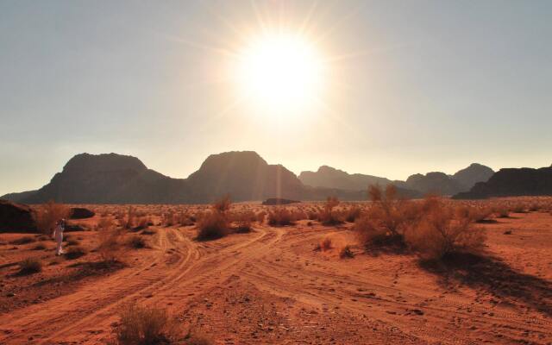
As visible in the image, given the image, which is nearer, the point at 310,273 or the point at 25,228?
the point at 310,273

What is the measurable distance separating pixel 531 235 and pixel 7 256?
25.2 metres

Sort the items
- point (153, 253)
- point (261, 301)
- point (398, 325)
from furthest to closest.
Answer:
point (153, 253) > point (261, 301) > point (398, 325)

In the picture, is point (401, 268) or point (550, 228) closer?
point (401, 268)

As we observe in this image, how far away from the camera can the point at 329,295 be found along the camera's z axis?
27.7 feet

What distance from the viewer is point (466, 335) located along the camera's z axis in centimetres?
577

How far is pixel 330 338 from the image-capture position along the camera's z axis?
18.9 feet

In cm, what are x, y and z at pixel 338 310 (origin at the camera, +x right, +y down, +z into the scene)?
(142, 313, 722)

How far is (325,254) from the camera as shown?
14328 mm

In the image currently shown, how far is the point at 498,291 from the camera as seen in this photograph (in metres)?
8.02

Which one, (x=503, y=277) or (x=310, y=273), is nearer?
(x=503, y=277)

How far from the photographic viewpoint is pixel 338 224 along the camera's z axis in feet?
94.2

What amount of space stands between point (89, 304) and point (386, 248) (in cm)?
1181

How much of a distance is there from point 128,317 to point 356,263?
29.4 feet

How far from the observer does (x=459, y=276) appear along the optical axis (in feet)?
31.1

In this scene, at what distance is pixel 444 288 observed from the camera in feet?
28.2

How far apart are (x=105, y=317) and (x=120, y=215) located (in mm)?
36311

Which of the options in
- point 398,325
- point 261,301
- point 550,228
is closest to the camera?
point 398,325

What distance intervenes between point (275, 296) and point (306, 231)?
15.8m

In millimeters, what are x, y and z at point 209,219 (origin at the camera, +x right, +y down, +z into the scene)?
(-4725, 3323, 22562)

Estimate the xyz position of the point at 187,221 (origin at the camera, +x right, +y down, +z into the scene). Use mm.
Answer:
(-8812, 4857, 31812)

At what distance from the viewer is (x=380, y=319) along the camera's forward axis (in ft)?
21.8

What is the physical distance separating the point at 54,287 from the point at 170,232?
15.5 metres
